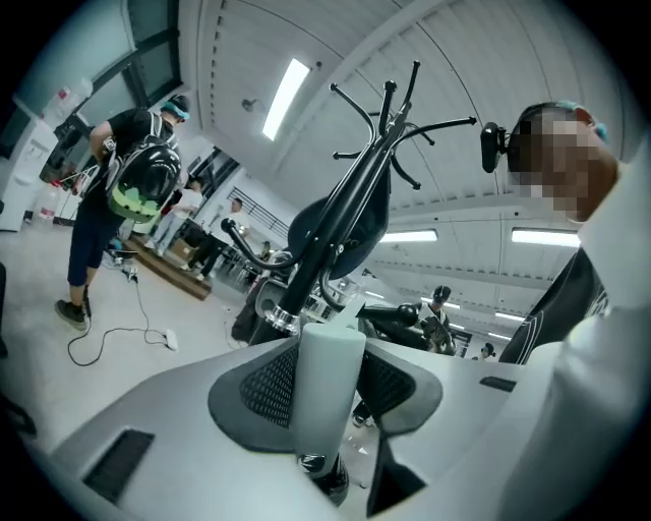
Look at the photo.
Prompt: Please give distance of the surface at column 209, row 158 from the surface at column 318, row 261. Measure in centimetres. Roughly is fine.
Response: 576 centimeters

Prompt: Check: the surface at column 274, row 153 nearer than 450 centimeters to camera?
Response: Yes

Prompt: How far away from the viewer does the surface at column 199, row 335 sit? Measure in centimetres. Roughly is fine.
Response: 136 centimeters

Prompt: Please report the distance between the lens and the surface at column 444, row 167. Measure in centimetres. Roughly is fine.
Response: 131 centimeters

Prompt: Determine the additional camera distance of the surface at column 315, row 195 over the surface at column 318, row 261. Measure in centimetres. Roughly is fine.
Response: 296 centimeters

